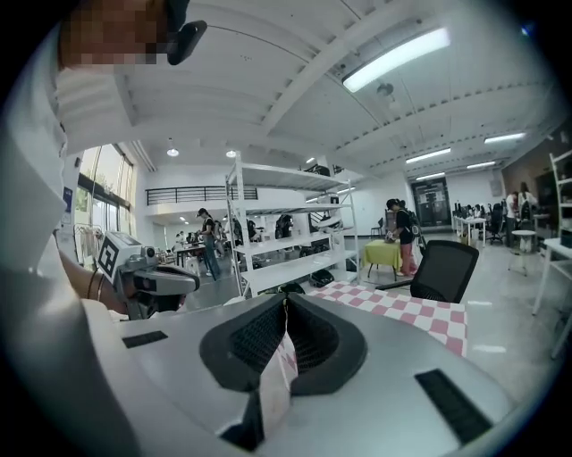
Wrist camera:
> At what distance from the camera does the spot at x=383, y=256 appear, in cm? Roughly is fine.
210 cm
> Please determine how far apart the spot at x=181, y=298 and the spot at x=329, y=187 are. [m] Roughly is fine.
2.72 m
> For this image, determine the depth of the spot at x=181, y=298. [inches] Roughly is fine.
8 in
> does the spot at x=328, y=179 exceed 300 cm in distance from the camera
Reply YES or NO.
NO
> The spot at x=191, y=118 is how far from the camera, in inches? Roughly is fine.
52 in
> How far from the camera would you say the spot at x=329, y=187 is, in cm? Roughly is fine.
254 cm
